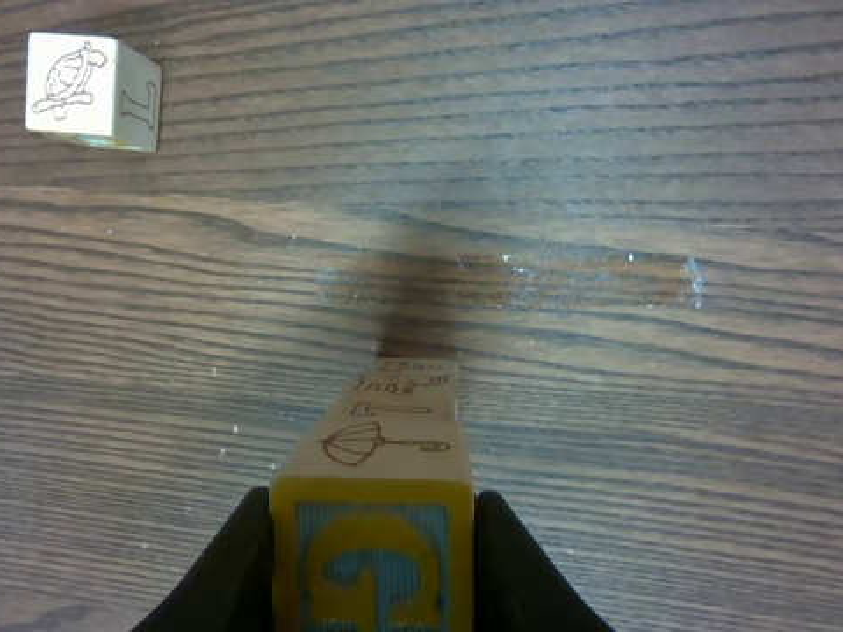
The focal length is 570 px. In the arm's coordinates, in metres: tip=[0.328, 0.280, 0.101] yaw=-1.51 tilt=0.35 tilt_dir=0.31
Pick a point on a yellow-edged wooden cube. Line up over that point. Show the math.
Yellow-edged wooden cube: at (373, 483)
Where the gripper would land: (392, 522)
Error right in the picture ≈ -0.001 m
Error up in the picture ≈ 0.011 m
Picture right, in the arm's axes = (cos(yaw), sin(yaw)) = (cos(-1.51), sin(-1.51)) = (0.061, -0.998)
Picture up, in the arm's axes = (-sin(yaw), cos(yaw)) = (0.998, 0.061)
Move = error right × picture right + error up × picture up = -0.001 × (0.061, -0.998) + 0.011 × (0.998, 0.061) = (0.011, 0.002) m
Target = tip + move = (0.328, 0.280) + (0.011, 0.002) = (0.339, 0.282) m
Distance to move = √(0.011² + 0.002²) = 0.011 m
Lined up before the move (within 0.02 m)? 0.011 < 0.02, so yes
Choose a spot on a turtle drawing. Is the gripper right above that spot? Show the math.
Turtle drawing: at (69, 76)
Where the gripper would land: (392, 522)
Error right in the picture ≈ -0.110 m
Error up in the picture ≈ 0.101 m
Picture right, in the arm's axes = (cos(yaw), sin(yaw)) = (cos(-1.51), sin(-1.51)) = (0.061, -0.998)
Picture up, in the arm's axes = (-sin(yaw), cos(yaw)) = (0.998, 0.061)
Move = error right × picture right + error up × picture up = -0.110 × (0.061, -0.998) + 0.101 × (0.998, 0.061) = (0.094, 0.116) m
Target = tip + move = (0.328, 0.280) + (0.094, 0.116) = (0.422, 0.396) m
Distance to move = √(0.094² + 0.116²) = 0.149 m
Lined up (within 0.02 m)? 0.149 ≥ 0.02, so no
